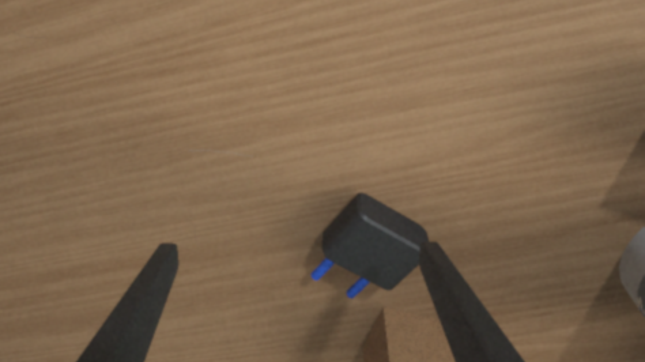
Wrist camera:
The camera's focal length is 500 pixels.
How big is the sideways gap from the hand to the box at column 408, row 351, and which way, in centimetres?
About 4.9 centimetres to the right, I think.
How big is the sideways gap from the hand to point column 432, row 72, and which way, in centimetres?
About 4.9 centimetres to the right, I think.
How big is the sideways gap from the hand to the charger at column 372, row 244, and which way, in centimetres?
About 2.9 centimetres to the right, I think.
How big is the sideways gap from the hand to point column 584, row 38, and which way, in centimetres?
About 9.9 centimetres to the right, I think.
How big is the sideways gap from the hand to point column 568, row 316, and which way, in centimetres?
About 12.8 centimetres to the right, I think.
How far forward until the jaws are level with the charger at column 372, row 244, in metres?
0.032 metres from the fingertips.
